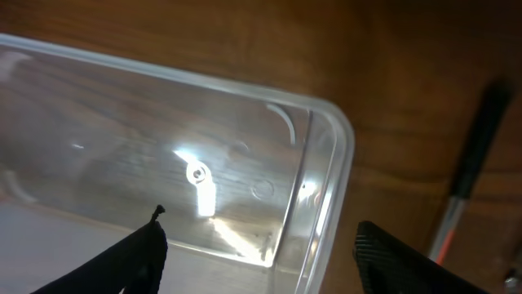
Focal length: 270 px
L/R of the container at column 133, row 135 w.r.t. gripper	Left.
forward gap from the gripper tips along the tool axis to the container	15.2 cm.
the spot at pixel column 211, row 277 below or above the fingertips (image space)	Below.
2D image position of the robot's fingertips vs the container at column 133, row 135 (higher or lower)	Lower.
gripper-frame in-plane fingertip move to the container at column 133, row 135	Left 11.6 cm, down 2.0 cm.
